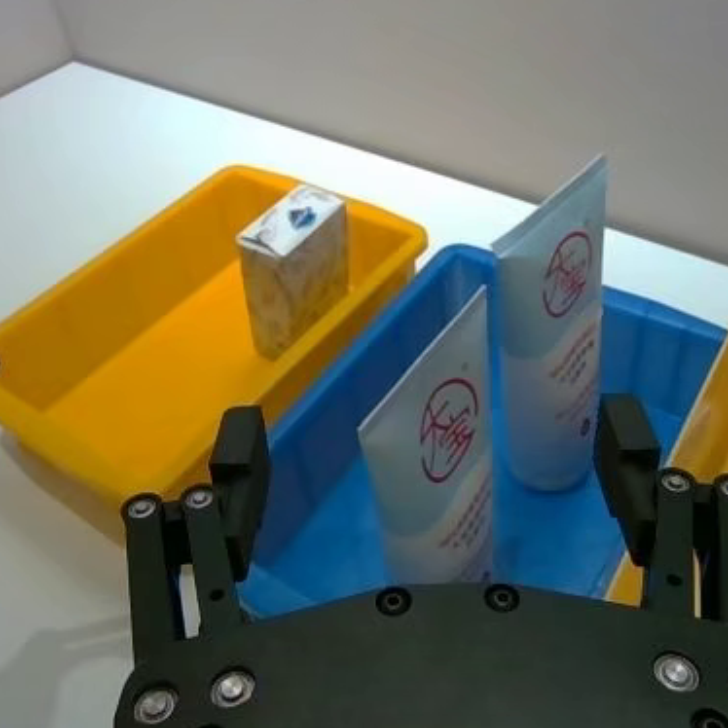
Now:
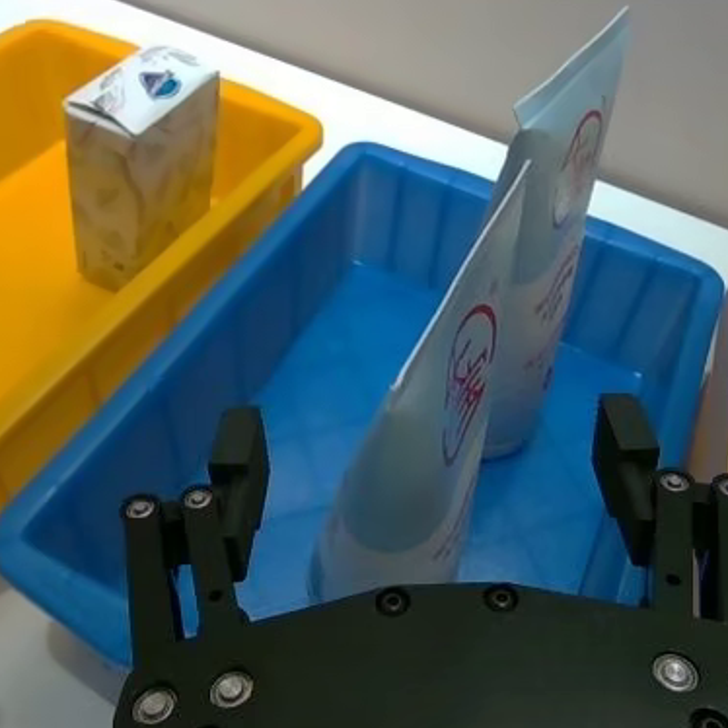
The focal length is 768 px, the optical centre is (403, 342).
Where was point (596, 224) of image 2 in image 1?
[636, 301]
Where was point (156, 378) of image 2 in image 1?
[288, 424]
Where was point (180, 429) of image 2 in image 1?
[309, 460]
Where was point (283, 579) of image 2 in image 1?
[381, 572]
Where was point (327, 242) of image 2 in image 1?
[429, 322]
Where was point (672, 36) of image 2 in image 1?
[723, 134]
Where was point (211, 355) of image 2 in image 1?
[330, 408]
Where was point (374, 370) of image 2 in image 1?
hidden
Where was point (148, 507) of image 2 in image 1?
on the gripper
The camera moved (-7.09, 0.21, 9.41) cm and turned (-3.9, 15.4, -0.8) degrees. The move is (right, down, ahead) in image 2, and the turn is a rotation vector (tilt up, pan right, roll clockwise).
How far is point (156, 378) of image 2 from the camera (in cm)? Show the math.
Match in image 1: (288, 424)
Lens distortion: small
Corrected for the turn = (288, 424) rotated by (3.9, -15.4, 0.8) degrees = (63, 372)
Shift in x = 63 - 156 = -93 px
Pixels from centre = 63 - 403 = -340 px
Depth = (focal length * move right - pixels from centre * move ahead) / shift = (768 * (-7.09) - (-340) * 9.41) / (-93) = (-5445.12 - (-3199.4)) / (-93) = -2245.72 / (-93) = 24.1 cm
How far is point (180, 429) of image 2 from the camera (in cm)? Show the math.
Match in image 1: (309, 460)
Lens distortion: small
Corrected for the turn = (309, 460) rotated by (3.9, -15.4, 0.8) degrees = (87, 410)
Shift in x = 87 - 180 = -93 px
Pixels from centre = 87 - 403 = -316 px
Depth = (focal length * move right - pixels from centre * move ahead) / shift = (768 * (-7.09) - (-316) * 9.41) / (-93) = (-5445.12 - (-2973.56)) / (-93) = -2471.56 / (-93) = 26.6 cm
